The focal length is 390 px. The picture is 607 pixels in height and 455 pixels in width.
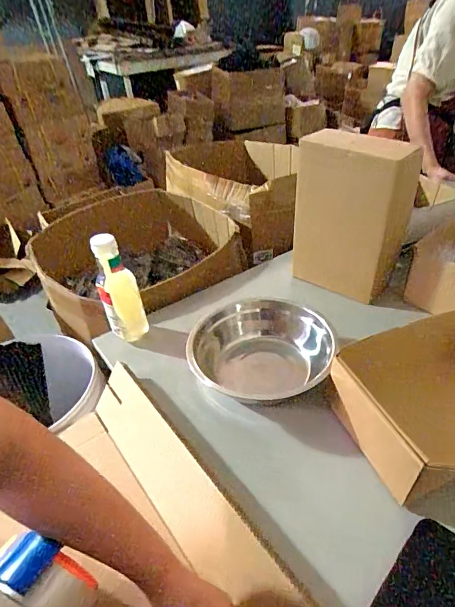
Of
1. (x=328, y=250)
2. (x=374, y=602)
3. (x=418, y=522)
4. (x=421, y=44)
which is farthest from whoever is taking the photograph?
(x=421, y=44)

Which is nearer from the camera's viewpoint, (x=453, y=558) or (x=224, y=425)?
(x=453, y=558)

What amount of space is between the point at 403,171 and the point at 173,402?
2.266 feet

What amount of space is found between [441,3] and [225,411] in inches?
58.58

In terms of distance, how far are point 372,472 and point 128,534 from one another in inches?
12.93

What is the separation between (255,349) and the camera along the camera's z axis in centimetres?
76.1

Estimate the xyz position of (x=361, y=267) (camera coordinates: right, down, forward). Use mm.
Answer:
(398, -103, 1152)

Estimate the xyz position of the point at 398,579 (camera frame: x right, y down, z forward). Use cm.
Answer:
(19.5, 31.6, 40.1)

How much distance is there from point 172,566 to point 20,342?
0.664m

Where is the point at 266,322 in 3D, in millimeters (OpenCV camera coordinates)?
(76, 41, 760)

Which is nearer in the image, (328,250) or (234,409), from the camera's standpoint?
(234,409)

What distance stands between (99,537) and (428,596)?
0.362 meters

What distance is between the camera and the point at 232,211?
3.768ft

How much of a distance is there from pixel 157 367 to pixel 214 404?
14.1cm

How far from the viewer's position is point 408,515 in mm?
455

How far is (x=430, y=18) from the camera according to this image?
128.7cm

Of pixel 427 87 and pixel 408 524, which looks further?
pixel 427 87

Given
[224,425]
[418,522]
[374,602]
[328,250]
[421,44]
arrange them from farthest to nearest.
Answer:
[421,44] > [328,250] > [224,425] > [418,522] > [374,602]

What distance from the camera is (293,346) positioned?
28.55 inches

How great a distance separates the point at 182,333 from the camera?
2.685ft

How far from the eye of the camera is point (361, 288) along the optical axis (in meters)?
1.199

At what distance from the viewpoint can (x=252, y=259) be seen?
117.8 centimetres

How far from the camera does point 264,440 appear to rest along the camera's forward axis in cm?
59.1
